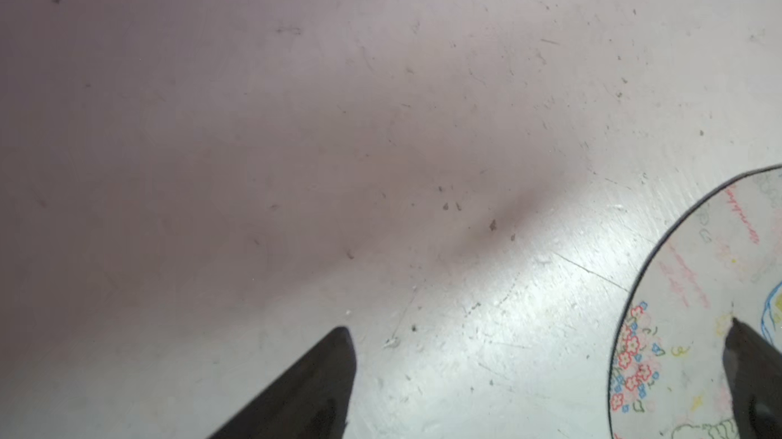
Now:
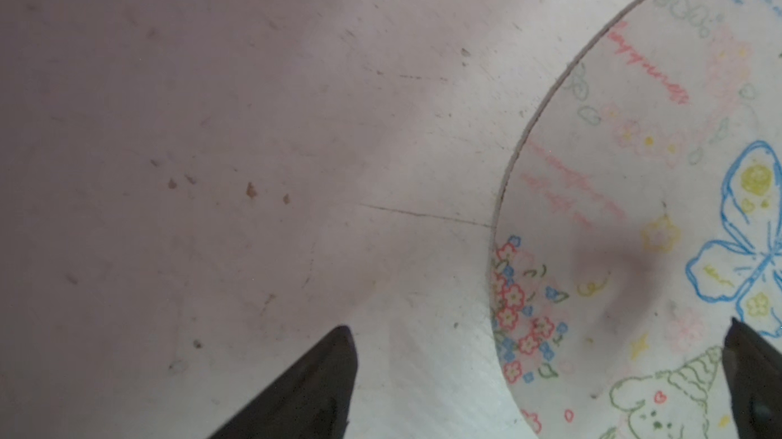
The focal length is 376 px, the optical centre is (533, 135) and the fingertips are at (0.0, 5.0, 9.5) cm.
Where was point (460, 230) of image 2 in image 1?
[610, 288]
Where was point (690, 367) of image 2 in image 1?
[723, 425]
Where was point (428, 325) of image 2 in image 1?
[570, 353]
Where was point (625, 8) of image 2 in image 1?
[736, 177]
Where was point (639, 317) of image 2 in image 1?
[701, 380]
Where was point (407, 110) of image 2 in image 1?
[603, 200]
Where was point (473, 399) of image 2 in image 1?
[581, 417]
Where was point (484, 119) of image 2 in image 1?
[644, 219]
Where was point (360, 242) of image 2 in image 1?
[547, 279]
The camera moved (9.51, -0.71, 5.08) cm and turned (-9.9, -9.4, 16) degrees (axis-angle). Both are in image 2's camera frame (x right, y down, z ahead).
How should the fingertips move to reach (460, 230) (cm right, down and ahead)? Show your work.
Same point in image 1: (610, 288)
Lens distortion: small
Without the rotation = (610, 288) rotated by (9.9, 9.4, -16) degrees = (702, 188)
Parallax in x = 702 - 460 = 242 px
Pixels from centre = 702 - 533 = 169 px
Depth = (focal length · move right - pixels from centre · move ahead) / parallax = (376 · 9.51 - 169 · 5.08) / 242 = (3575.76 - 858.52) / 242 = 2717.24 / 242 = 11.2 cm
Right of the camera ≈ -2.2 cm
Down from the camera ≈ 2.6 cm
Offset = (right, down, depth) - fingertips = (-2.2, 2.6, 11.2) - (0.0, 5.0, 9.5) = (-2.2, -2.4, 1.7) cm
Between the fingers? no
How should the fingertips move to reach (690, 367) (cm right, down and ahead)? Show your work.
Same point in image 1: (723, 425)
Lens distortion: small
Without the rotation = (723, 425) rotated by (9.9, 9.4, -16) degrees = (850, 290)
Parallax in x = 850 - 690 = 160 px
Pixels from centre = 850 - 533 = 317 px
Depth = (focal length · move right - pixels from centre · move ahead) / parallax = (376 · 9.51 - 317 · 5.08) / 160 = (3575.76 - 1610.36) / 160 = 1965.4 / 160 = 12.3 cm
Right of the camera ≈ 5.1 cm
Down from the camera ≈ 7.1 cm
Offset = (right, down, depth) - fingertips = (5.1, 7.1, 12.3) - (0.0, 5.0, 9.5) = (5.1, 2.1, 2.8) cm
Between the fingers? no
